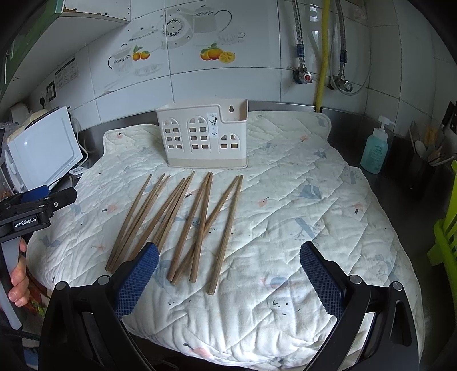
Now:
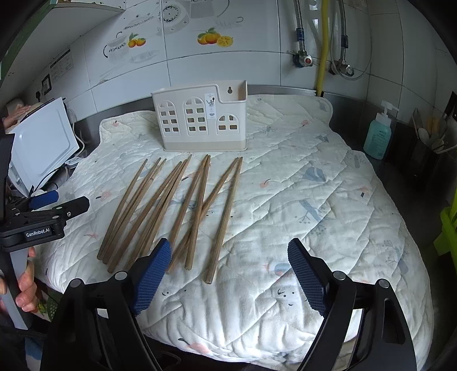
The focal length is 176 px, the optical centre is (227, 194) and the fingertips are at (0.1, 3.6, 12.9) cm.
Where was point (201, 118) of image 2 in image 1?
[204, 136]
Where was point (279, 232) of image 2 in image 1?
[276, 249]
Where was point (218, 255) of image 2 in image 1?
[219, 269]
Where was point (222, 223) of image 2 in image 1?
[223, 240]
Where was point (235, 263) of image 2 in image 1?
[235, 277]
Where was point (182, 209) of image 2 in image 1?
[186, 225]
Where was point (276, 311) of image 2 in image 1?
[271, 320]
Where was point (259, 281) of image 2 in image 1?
[256, 293]
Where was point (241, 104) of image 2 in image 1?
[242, 123]
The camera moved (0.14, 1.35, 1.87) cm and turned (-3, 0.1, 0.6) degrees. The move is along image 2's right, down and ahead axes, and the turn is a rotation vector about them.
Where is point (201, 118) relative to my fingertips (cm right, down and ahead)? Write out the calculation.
Same point in image 1: (204, 136)
Lens distortion: small
Without the rotation = (204, 136) rotated by (3, -0.1, -0.6) degrees = (203, 126)
Disparity in y = 126 - 118 = 8 px, too small to triangulate
Depth ≈ 31.7 cm
Right of the camera ≈ -5.1 cm
Down from the camera ≈ -14.7 cm
From the fingertips = (right, down, depth) - fingertips = (-5.1, -14.7, 31.7) - (0.1, 3.6, 12.9) = (-5.2, -18.3, 18.8) cm
Would closing now pinch that exact spot? no
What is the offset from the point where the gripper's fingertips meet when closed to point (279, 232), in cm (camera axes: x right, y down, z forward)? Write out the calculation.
Same point in image 1: (276, 249)
Lens distortion: small
Without the rotation = (276, 249) rotated by (3, -0.1, -0.6) degrees = (275, 239)
Disparity in y = 239 - 232 = 7 px, too small to triangulate
Depth ≈ 20.3 cm
Right of the camera ≈ 6.3 cm
Down from the camera ≈ 4.7 cm
From the fingertips = (right, down, depth) - fingertips = (6.3, 4.7, 20.3) - (0.1, 3.6, 12.9) = (6.2, 1.1, 7.4) cm
Would closing now pinch that exact spot? no
